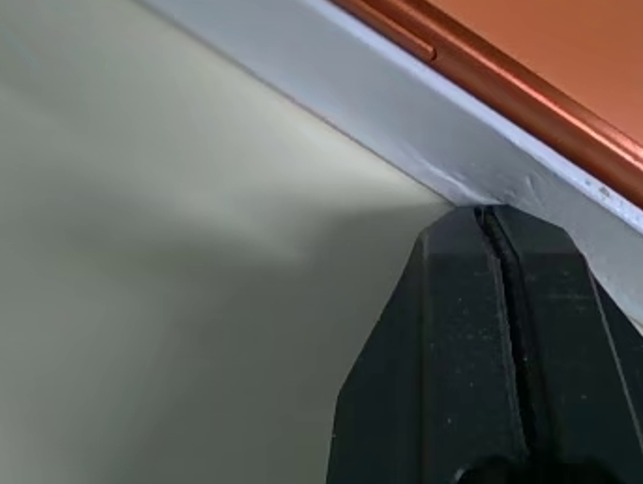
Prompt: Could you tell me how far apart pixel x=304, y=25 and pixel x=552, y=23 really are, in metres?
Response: 0.03 m

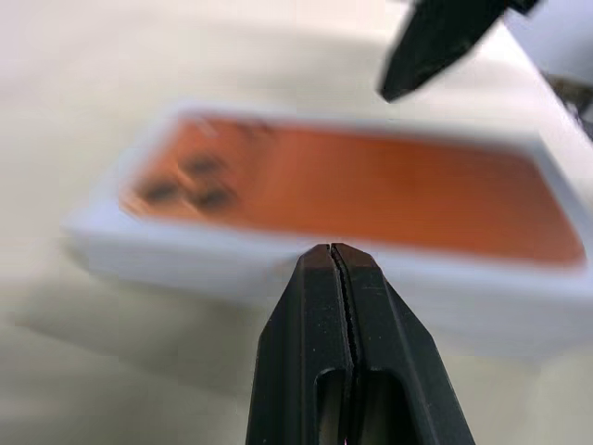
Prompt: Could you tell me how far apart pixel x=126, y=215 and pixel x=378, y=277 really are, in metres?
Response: 0.09 m

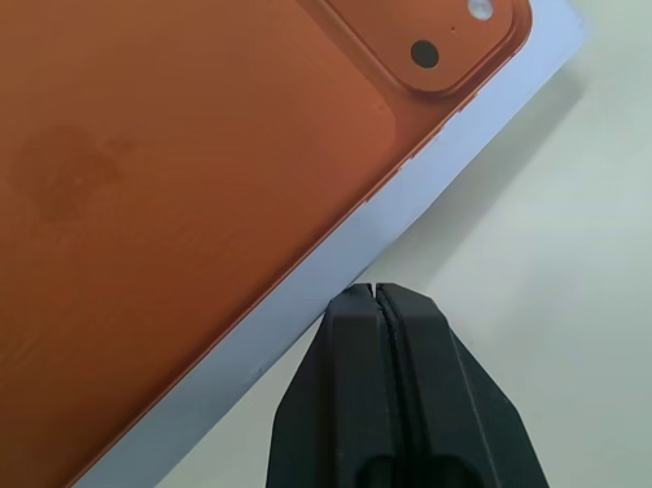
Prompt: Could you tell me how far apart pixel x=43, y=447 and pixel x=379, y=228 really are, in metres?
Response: 0.07 m

